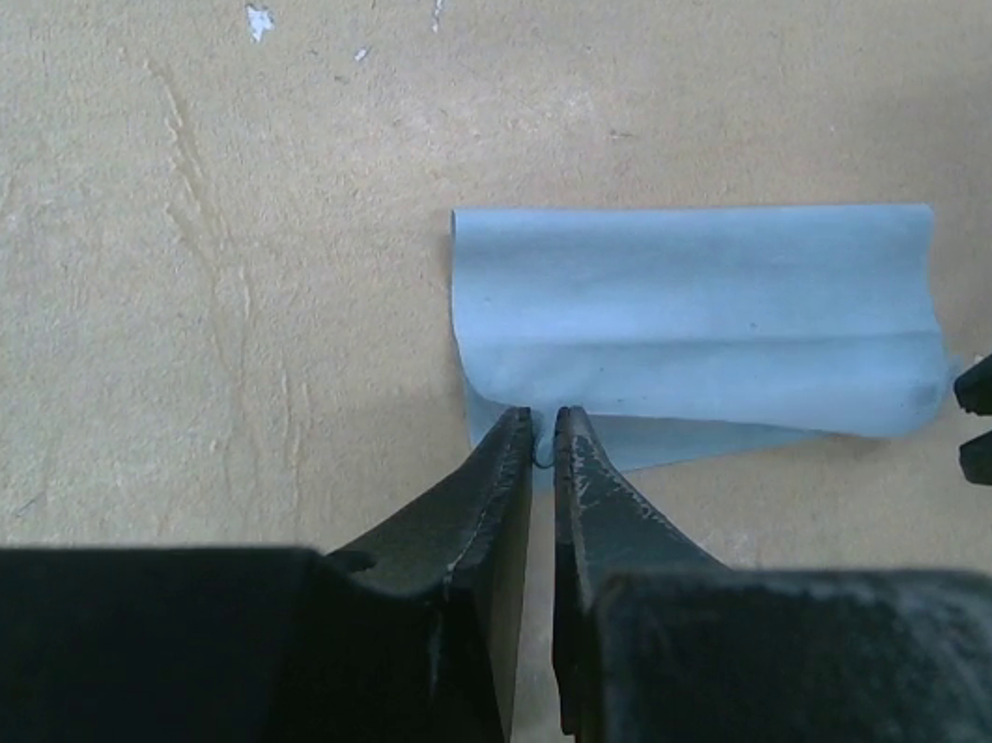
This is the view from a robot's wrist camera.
1. Not the length, the width: how wide is the light blue cloth in m? Tell me briefly.
A gripper closing on the light blue cloth needs an opening of about 0.061 m.
